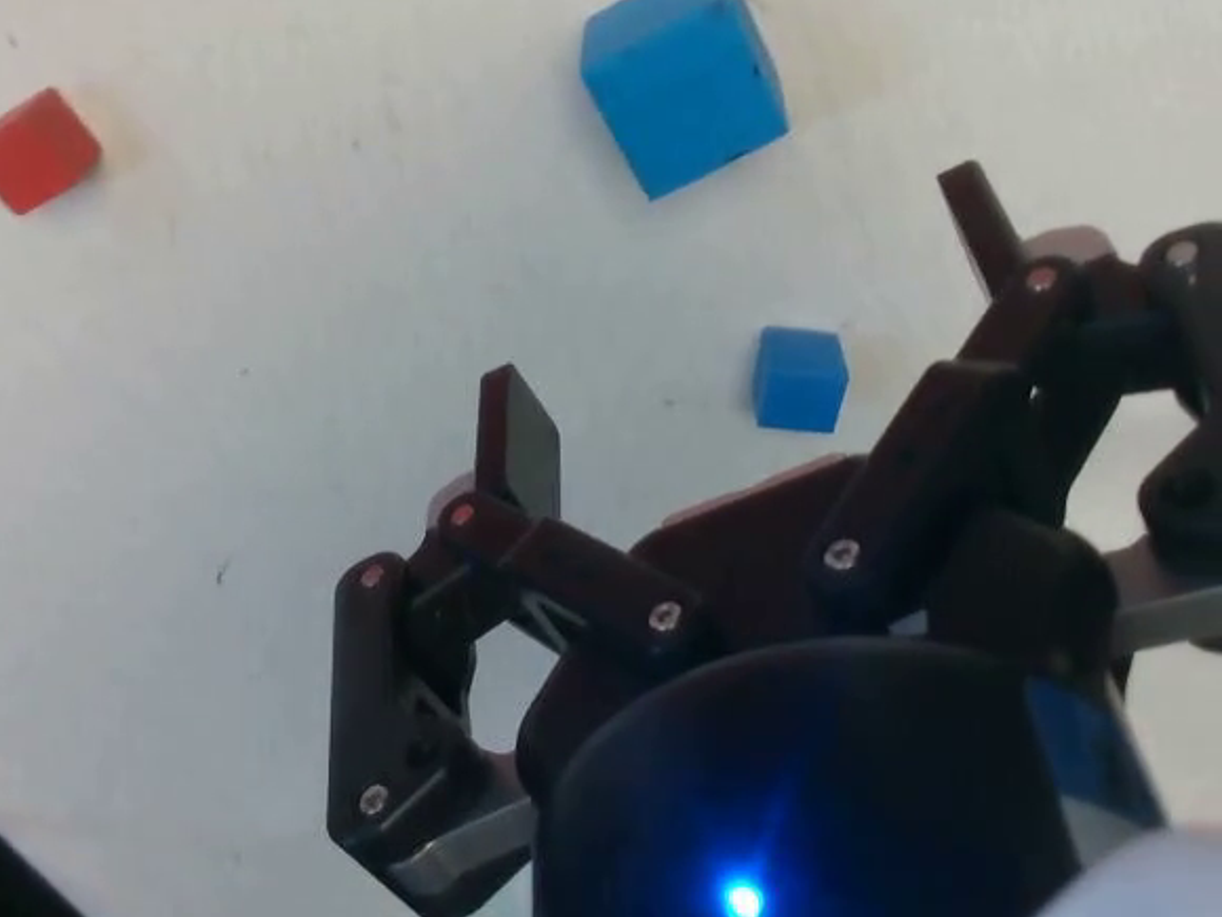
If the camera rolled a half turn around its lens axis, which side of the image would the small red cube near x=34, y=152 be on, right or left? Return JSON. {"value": "right"}
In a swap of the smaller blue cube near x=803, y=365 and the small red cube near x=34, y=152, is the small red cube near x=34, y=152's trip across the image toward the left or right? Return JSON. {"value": "right"}
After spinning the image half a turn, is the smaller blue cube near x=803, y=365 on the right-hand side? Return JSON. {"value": "no"}
